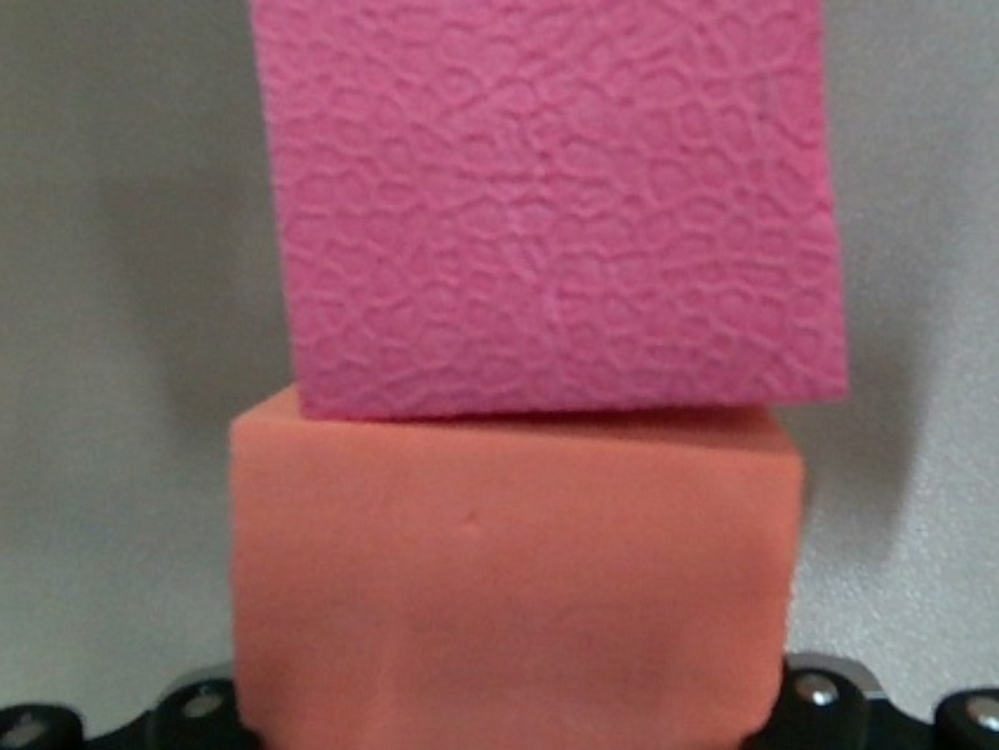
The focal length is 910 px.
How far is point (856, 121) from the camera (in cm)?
14.6
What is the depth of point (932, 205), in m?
0.15
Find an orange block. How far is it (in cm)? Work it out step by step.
Pixel: (508, 619)
Edge pixels: (236, 607), (786, 607)
Span in the image = 786 − 236 = 550 px
True span ≈ 6.1 cm
Depth = focal length × true span / span in the image = 910 × 6.1 / 550 = 10.1 cm
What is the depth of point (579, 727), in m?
0.10
